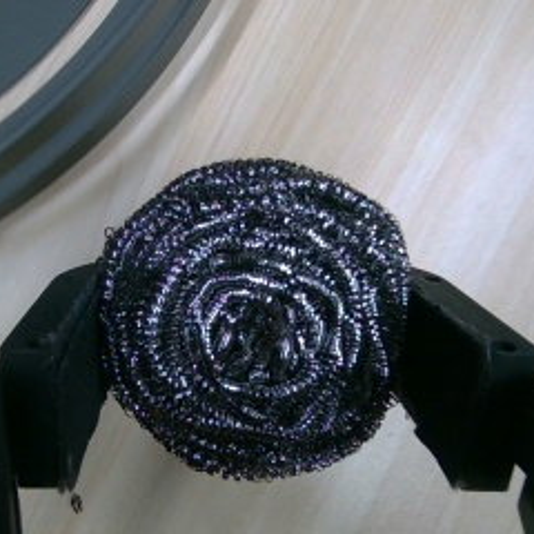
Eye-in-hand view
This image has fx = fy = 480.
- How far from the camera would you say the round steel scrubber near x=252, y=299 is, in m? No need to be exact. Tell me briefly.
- The round steel scrubber near x=252, y=299 appears at a camera distance of 0.08 meters.
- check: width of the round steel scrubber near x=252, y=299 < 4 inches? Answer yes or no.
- yes
